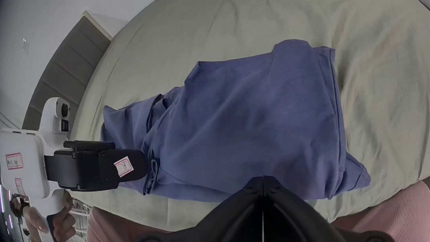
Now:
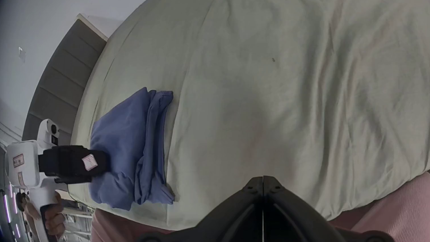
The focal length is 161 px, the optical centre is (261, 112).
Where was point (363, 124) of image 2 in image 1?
[360, 135]
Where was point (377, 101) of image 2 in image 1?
[375, 113]
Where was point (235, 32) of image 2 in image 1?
[241, 41]
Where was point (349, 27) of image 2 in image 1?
[351, 41]
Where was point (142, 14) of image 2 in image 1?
[149, 16]
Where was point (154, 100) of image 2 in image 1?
moved
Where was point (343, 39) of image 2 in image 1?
[344, 52]
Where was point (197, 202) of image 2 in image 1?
[198, 203]
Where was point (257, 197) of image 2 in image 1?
on the gripper
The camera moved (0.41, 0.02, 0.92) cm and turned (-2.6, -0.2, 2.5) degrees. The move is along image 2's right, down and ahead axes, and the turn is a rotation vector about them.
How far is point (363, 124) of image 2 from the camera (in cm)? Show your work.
In image 1: (360, 135)
Lens distortion: too large to triangulate
Depth ≈ 13.7 cm
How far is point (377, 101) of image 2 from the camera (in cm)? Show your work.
In image 1: (375, 113)
Lens distortion: too large to triangulate
Depth ≈ 13.9 cm
